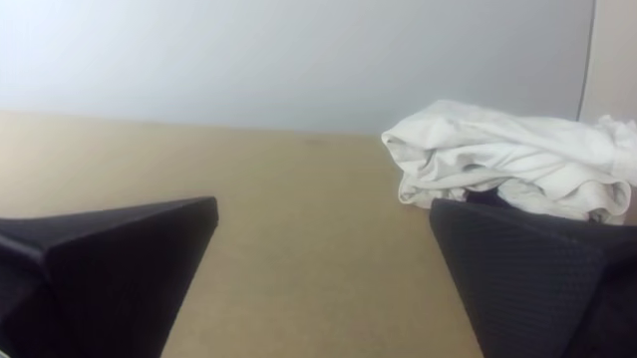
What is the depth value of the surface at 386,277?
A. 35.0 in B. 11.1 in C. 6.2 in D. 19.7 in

B. 11.1 in

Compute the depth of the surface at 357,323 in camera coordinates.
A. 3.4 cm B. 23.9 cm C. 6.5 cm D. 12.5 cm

B. 23.9 cm

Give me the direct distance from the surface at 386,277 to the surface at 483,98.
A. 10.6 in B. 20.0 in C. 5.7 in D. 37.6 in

B. 20.0 in

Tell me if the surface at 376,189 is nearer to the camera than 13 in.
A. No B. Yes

A. No

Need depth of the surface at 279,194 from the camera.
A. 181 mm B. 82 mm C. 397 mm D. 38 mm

C. 397 mm

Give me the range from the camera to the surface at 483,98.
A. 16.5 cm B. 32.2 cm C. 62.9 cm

C. 62.9 cm

